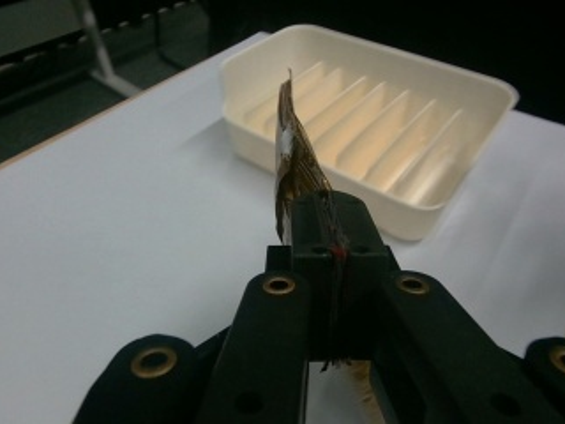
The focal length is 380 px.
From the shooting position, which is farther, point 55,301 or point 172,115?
point 172,115

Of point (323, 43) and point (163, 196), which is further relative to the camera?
point (323, 43)

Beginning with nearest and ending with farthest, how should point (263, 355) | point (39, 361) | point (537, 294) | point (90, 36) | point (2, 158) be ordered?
point (263, 355), point (39, 361), point (537, 294), point (2, 158), point (90, 36)

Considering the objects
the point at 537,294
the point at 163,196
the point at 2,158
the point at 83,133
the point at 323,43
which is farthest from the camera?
the point at 2,158

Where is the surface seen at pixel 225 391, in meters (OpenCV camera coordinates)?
(-0.007, 0.023, 0.050)

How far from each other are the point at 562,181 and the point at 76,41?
7.670ft

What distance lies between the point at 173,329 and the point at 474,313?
217 millimetres

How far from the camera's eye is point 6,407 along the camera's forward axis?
0.781ft

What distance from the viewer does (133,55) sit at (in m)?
1.975

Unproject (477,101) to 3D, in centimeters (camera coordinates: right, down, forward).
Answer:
(17.3, -9.8, 33.5)

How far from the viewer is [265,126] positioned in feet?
1.134

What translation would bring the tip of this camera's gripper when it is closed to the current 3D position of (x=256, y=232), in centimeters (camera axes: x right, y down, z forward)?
(-3.3, 1.0, 21.9)

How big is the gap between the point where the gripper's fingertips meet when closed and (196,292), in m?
0.202

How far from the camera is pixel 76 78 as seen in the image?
6.024 ft

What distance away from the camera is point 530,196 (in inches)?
14.08

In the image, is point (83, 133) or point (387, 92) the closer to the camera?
point (387, 92)

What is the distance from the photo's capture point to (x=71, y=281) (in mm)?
300

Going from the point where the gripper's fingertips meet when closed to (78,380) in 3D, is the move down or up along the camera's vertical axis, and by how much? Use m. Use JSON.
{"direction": "down", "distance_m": 0.102}

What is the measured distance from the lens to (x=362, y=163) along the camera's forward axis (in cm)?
32.4

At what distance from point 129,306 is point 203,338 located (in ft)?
0.208

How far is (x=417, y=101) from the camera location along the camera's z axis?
366 mm

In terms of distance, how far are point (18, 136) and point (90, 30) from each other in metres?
0.530

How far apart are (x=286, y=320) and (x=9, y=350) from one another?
0.932 feet

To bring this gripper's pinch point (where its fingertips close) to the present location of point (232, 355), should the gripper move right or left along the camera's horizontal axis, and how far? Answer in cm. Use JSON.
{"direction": "left", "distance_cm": 1.9}

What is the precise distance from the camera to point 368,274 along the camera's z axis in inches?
3.17

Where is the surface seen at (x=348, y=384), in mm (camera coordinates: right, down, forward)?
(43, 111, 244)

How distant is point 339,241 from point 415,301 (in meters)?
0.022
